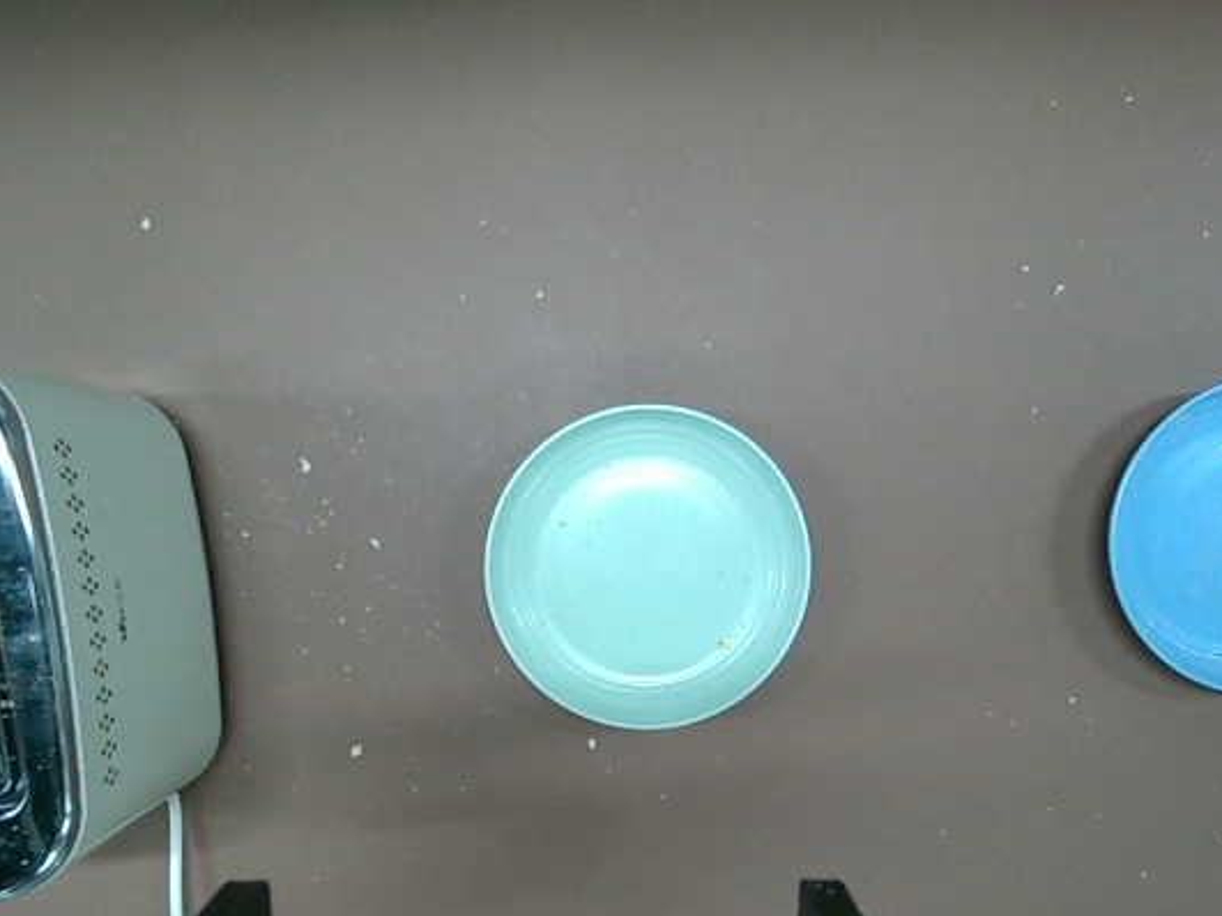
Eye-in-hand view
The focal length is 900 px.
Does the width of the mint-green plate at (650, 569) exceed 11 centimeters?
Yep.
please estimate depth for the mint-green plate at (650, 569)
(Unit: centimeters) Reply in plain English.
Measured from the camera, the mint-green plate at (650, 569) is 56.0 centimeters away.
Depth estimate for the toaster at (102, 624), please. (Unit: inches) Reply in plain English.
The toaster at (102, 624) has a depth from the camera of 16.7 inches.
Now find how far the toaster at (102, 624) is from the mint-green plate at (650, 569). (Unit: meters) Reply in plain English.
The straight-line distance between the mint-green plate at (650, 569) and the toaster at (102, 624) is 0.304 meters.
